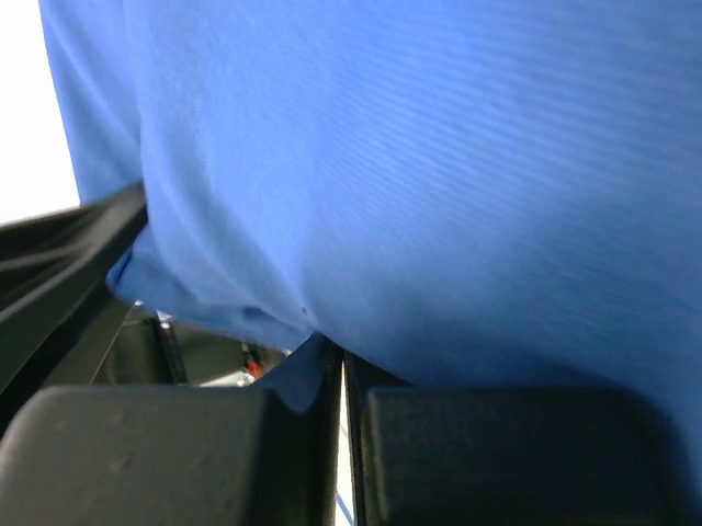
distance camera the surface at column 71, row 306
14.0 cm
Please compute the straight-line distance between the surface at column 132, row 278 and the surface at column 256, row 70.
9.9 cm
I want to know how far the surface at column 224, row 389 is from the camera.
3.5 cm
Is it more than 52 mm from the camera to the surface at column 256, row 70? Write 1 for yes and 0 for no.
1
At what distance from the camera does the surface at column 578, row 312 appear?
6.1 cm
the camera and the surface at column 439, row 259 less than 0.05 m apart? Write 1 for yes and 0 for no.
0
